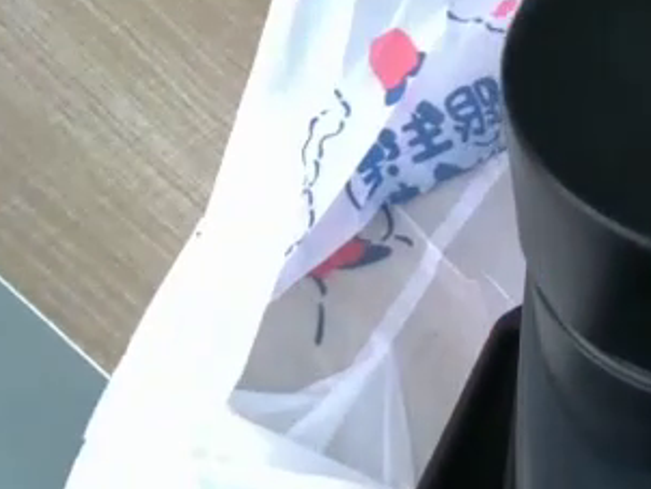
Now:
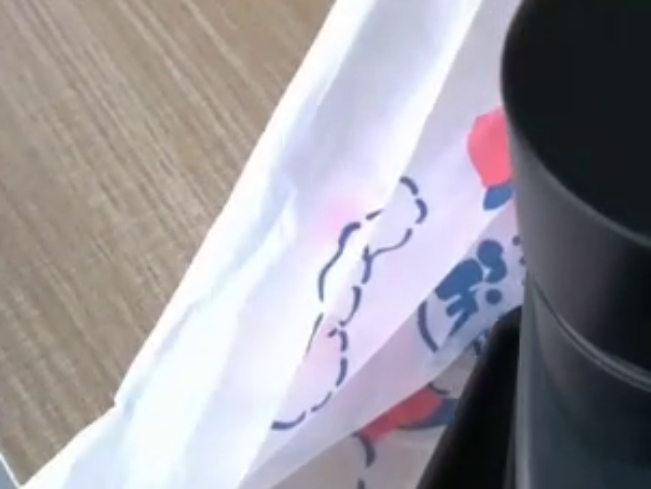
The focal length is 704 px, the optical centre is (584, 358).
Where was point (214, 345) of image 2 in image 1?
[259, 193]
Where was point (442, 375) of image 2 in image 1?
[364, 229]
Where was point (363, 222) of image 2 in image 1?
[319, 117]
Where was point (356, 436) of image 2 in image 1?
[310, 276]
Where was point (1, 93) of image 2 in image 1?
out of view
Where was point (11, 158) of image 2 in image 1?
out of view
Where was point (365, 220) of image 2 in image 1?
[320, 116]
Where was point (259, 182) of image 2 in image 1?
[264, 95]
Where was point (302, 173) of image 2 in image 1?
[286, 88]
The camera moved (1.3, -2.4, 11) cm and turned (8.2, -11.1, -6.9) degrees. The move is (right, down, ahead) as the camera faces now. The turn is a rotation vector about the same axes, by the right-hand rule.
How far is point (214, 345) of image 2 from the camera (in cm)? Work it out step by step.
Match in image 1: (259, 193)
Lens distortion: small
With the camera's turn undone = (259, 193) rotated by (-8.2, 11.1, 6.9) degrees = (432, 277)
Disparity in x = 432 − 214 = 218 px
Pixels from centre = 432 − 584 = -152 px
Depth = (focal length × move right − pixels from centre × move ahead) ÷ disparity = (704 × 1.3 − (-152) × 11) ÷ 218 = (915.2 − (-1672)) ÷ 218 = 2587.2 ÷ 218 = 11.9 cm
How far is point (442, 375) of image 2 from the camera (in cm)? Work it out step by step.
Match in image 1: (364, 229)
Lens distortion: small
With the camera's turn undone = (364, 229) rotated by (-8.2, 11.1, 6.9) degrees = (519, 318)
Disparity in x = 519 − 442 = 77 px
Pixels from centre = 519 − 584 = -65 px
Depth = (focal length × move right − pixels from centre × move ahead) ÷ disparity = (704 × 1.3 − (-65) × 11) ÷ 77 = (915.2 − (-715)) ÷ 77 = 1630.2 ÷ 77 = 21.2 cm
